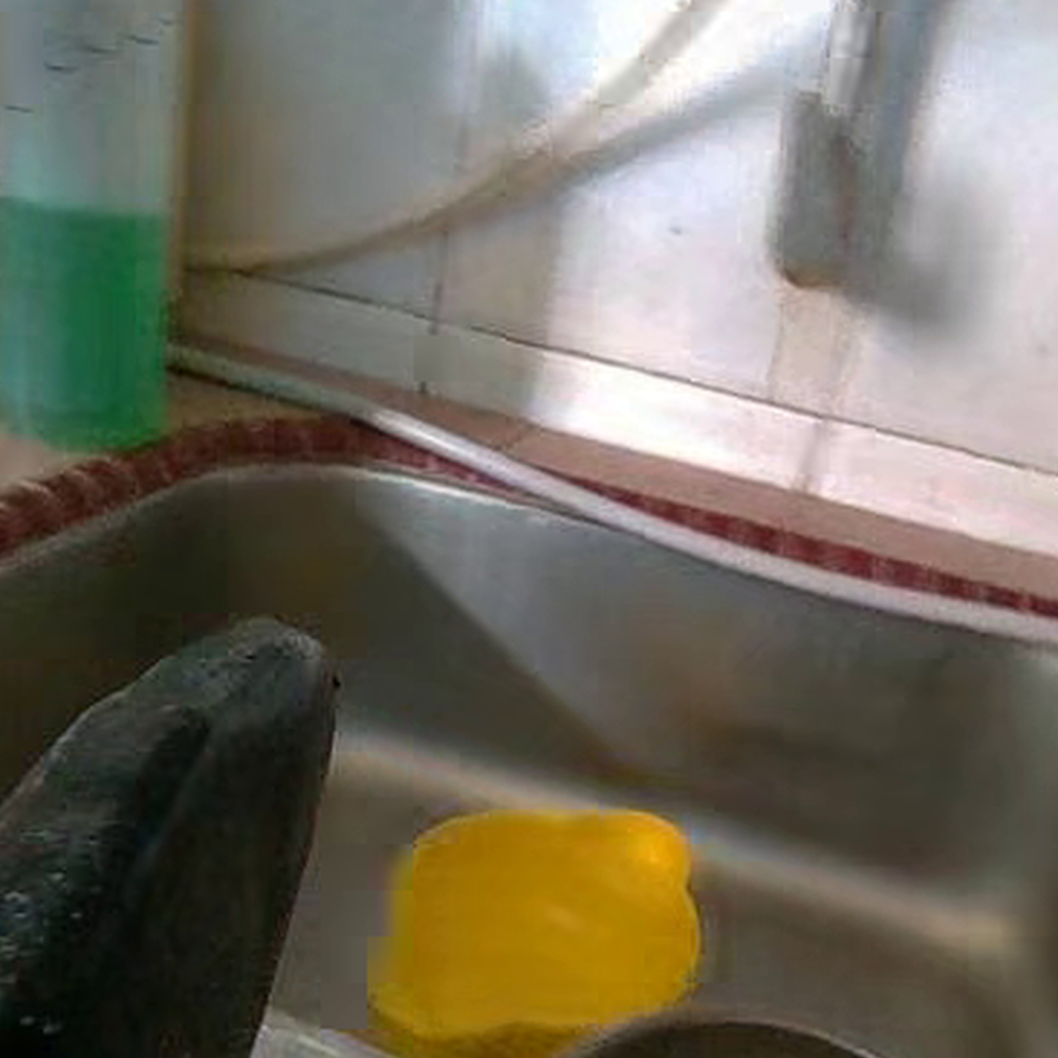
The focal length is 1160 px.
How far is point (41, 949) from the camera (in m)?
0.058
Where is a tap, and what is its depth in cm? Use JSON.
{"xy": [851, 122], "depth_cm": 44.9}
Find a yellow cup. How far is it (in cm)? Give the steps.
Pixel: (533, 932)
Edge pixels: (371, 952), (700, 952)
Size in pixels = 700 - 371 = 329 px
True size: about 10.8 cm
Distance = focal length * true size / size in pixels = 1160 * 10.8 / 329 = 38.1 cm
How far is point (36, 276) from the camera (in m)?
0.371
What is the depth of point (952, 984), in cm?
45.6
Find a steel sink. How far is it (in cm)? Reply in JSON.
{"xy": [828, 700], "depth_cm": 46.3}
